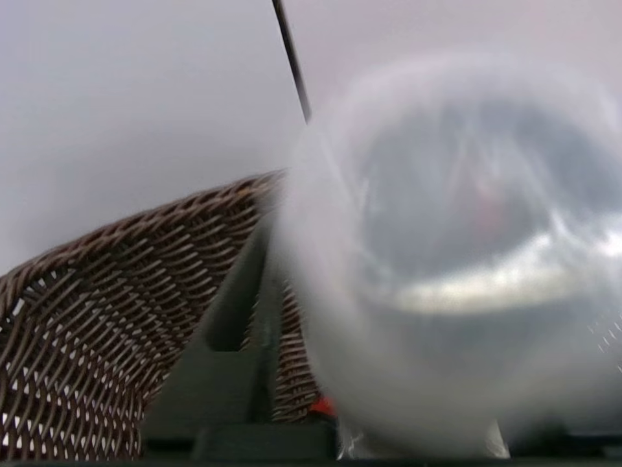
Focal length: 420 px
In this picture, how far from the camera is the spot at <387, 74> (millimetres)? The spot at <387, 74> sits about 205 mm away.
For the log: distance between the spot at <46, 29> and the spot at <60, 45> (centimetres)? It comes to 0.7 cm.
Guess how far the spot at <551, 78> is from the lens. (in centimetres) The depth is 21.8 cm.
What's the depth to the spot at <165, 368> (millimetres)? 268 mm, roughly.
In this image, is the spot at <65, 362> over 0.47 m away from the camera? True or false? False.
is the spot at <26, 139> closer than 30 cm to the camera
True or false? True.
